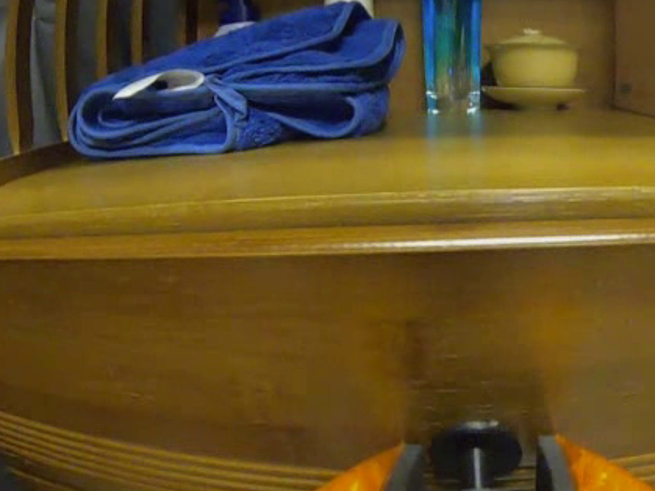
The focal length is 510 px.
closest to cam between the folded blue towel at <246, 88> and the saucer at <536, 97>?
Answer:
folded blue towel
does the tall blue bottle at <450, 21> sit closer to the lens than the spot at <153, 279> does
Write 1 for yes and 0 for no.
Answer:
0
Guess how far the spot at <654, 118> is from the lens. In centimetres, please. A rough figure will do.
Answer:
31
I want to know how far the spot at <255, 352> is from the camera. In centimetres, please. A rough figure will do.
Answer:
14
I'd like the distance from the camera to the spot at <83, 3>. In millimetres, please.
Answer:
314
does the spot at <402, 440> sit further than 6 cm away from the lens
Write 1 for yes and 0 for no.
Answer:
1
